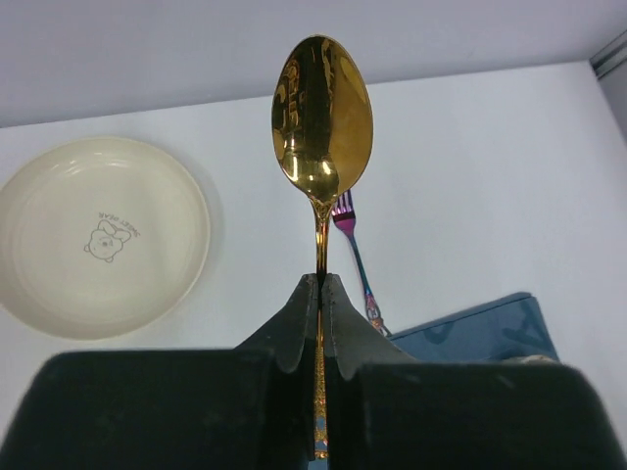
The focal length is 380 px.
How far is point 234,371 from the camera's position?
0.109 feet

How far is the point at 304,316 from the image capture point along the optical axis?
10.0 centimetres

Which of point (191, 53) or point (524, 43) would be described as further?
point (524, 43)

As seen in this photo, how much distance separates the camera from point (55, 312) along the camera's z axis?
355 millimetres

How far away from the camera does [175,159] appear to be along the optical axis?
41.0 centimetres

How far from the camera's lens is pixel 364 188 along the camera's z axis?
1.459 feet

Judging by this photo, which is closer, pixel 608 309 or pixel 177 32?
pixel 177 32

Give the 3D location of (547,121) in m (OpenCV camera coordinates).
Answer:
(0.316, -0.157, 0.524)

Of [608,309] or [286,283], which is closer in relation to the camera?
[286,283]

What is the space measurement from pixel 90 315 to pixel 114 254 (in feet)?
0.203

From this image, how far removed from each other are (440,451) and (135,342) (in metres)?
0.390

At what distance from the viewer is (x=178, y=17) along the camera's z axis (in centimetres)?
32.2

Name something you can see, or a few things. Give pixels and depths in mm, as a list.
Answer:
- cream plate [98,235]: 379 mm
- gold spoon [321,117]: 124 mm

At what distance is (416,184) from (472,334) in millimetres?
183

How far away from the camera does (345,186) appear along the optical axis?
0.437ft

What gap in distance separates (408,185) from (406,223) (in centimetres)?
4.8

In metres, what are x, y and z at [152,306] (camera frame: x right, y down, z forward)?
(-0.162, 0.070, 0.372)

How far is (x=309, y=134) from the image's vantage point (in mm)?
127
